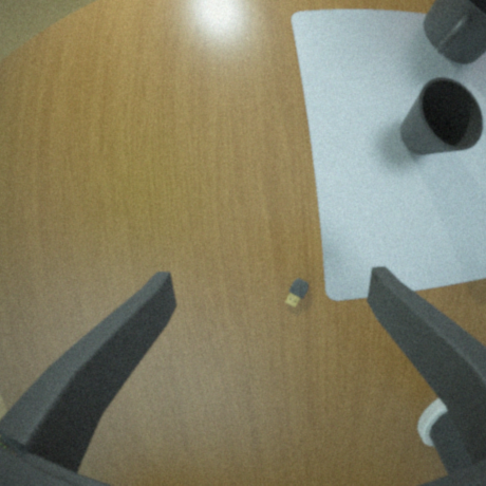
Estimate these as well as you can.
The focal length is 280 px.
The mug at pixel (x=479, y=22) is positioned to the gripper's right.
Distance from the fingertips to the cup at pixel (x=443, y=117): 0.251 m.
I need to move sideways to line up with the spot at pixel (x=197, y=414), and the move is 0.098 m to the left.
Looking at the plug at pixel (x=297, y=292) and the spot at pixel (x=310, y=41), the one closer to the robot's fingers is the plug at pixel (x=297, y=292).
